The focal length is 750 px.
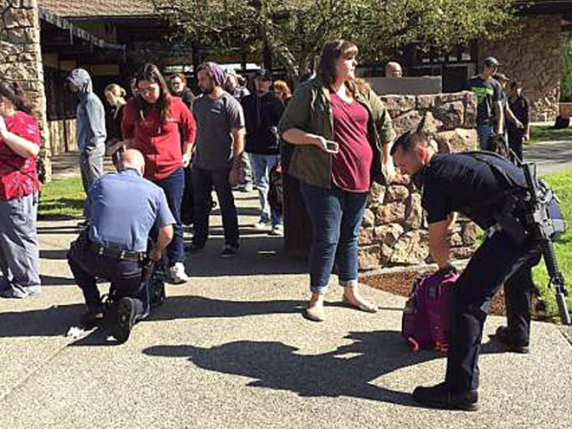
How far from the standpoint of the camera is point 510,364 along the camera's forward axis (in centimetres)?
429

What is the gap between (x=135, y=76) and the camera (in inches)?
241

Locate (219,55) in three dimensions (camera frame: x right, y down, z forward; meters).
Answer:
(-1.88, -4.50, 21.12)

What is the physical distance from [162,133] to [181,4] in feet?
24.3

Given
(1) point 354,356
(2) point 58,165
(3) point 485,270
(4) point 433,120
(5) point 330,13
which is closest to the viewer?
(3) point 485,270

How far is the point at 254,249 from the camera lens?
24.1 ft

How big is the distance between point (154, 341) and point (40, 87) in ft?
30.8

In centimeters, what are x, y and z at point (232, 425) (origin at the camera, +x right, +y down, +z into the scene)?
(-25, 100, 358)

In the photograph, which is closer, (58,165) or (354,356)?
(354,356)

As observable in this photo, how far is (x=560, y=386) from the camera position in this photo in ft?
13.0

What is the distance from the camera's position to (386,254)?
6.41 metres

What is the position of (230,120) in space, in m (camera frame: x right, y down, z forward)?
(-0.50, -0.86, 6.82)

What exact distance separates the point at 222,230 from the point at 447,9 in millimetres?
7523

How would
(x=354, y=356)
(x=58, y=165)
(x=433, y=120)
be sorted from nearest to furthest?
1. (x=354, y=356)
2. (x=433, y=120)
3. (x=58, y=165)

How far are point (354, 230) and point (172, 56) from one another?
1732cm

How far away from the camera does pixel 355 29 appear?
12.5 metres

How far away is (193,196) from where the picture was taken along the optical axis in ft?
24.9

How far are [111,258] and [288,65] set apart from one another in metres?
8.75

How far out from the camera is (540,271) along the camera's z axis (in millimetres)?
6294

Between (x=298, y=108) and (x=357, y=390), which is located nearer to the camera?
(x=357, y=390)

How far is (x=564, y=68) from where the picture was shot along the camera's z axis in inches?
1873

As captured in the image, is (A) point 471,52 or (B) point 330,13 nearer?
(B) point 330,13

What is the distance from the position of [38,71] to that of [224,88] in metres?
6.22
